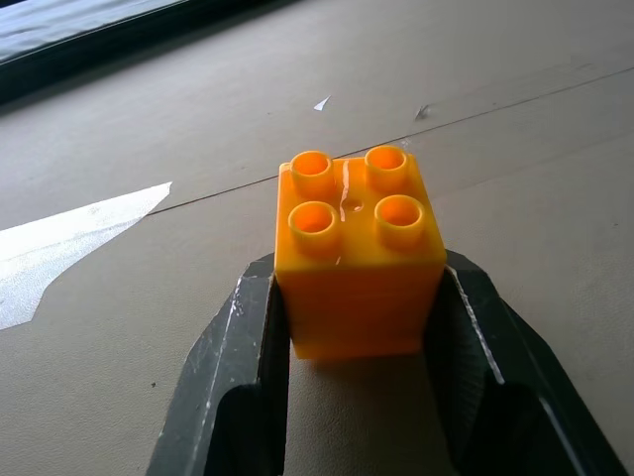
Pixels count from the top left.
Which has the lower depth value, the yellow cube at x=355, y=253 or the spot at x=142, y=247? yellow cube at x=355, y=253
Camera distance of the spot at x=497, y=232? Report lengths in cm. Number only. 12.1
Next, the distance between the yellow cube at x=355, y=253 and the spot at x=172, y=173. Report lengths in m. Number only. 0.139
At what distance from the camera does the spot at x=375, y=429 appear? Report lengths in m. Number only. 0.083
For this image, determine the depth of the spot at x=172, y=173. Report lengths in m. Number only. 0.185
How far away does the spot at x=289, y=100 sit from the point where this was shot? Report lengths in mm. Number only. 222
